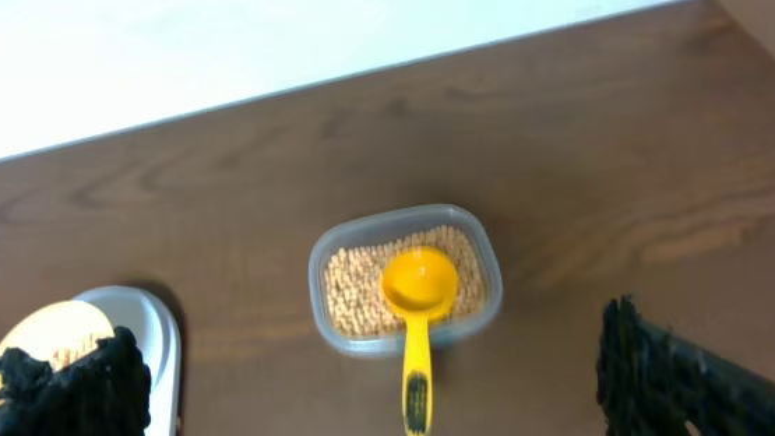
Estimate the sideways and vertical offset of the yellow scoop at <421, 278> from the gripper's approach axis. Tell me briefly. Go 0.052 m right and 0.152 m down.
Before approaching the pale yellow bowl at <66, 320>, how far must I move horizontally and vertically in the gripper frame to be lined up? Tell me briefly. The gripper should go 0.270 m left and 0.197 m down.
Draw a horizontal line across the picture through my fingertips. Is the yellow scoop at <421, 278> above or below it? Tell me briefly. The yellow scoop at <421, 278> appears above the fingertips in the picture.
